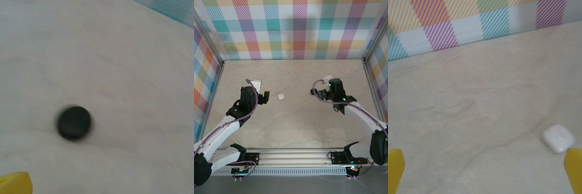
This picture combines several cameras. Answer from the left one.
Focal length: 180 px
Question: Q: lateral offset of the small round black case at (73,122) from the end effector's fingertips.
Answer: Close to 62 millimeters to the left.

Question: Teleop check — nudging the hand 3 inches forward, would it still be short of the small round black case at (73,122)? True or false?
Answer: True.

